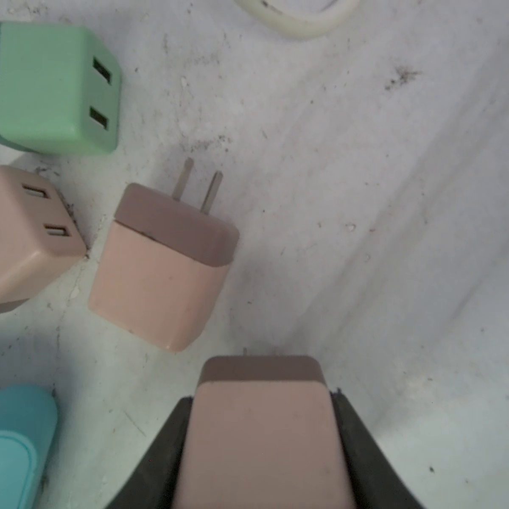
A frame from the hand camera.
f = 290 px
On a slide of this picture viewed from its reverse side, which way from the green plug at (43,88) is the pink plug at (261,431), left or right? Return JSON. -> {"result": "left"}
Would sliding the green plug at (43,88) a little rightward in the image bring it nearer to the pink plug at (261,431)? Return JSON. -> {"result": "yes"}
